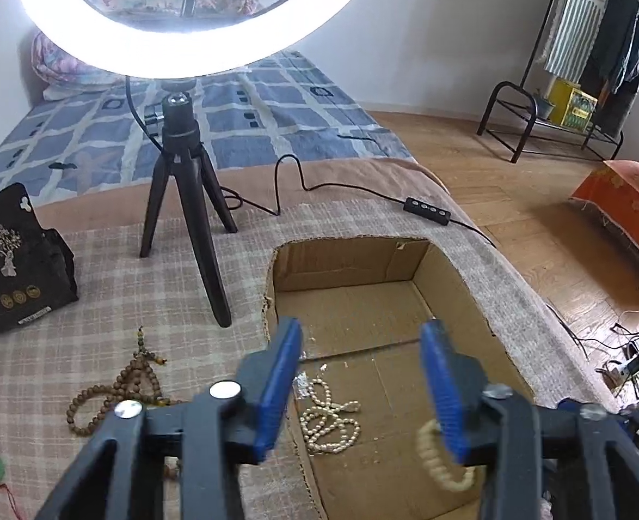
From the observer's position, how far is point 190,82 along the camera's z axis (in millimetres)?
205

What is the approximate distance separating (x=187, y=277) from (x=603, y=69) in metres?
2.35

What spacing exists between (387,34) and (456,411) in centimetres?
177.8

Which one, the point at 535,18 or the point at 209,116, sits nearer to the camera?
the point at 209,116

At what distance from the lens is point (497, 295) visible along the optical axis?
0.37m

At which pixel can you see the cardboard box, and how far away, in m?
(391, 268), 0.349 m

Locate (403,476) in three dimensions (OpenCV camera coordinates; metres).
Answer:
(0.059, 0.169, 0.215)

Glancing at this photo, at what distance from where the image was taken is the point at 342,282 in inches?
13.64

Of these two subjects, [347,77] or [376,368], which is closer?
[376,368]

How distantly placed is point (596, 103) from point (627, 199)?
3.327 ft

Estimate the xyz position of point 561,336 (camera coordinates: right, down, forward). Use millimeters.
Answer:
(297, 101, 331)

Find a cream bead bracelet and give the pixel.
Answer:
[442,459]

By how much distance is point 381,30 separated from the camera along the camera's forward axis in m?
1.36

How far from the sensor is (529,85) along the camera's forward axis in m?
1.57

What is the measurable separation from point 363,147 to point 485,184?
2.977 feet

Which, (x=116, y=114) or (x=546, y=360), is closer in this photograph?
(x=546, y=360)

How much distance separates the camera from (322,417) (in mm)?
249

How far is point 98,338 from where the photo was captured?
26.9cm

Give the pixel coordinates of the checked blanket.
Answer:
(31, 377)

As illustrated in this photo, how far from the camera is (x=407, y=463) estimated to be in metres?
0.22
